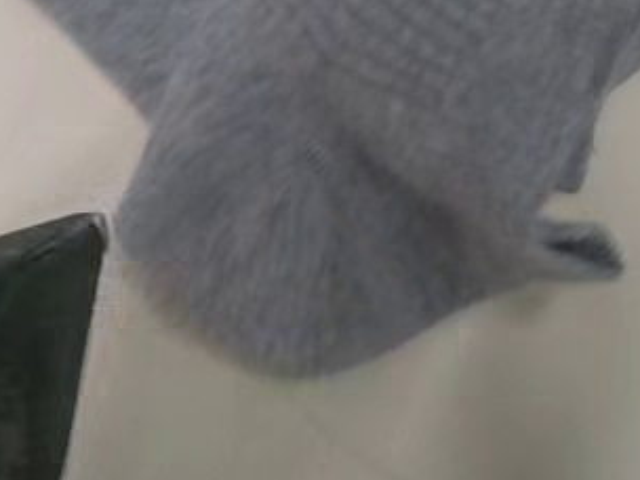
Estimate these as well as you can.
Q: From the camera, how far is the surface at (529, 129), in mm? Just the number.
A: 113
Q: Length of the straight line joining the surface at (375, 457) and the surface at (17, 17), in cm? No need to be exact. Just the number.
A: 11
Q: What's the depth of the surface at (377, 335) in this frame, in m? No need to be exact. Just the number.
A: 0.13
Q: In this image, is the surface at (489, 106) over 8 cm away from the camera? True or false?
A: True.
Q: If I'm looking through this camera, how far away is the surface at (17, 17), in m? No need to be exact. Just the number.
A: 0.17
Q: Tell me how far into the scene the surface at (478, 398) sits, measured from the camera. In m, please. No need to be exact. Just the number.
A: 0.14
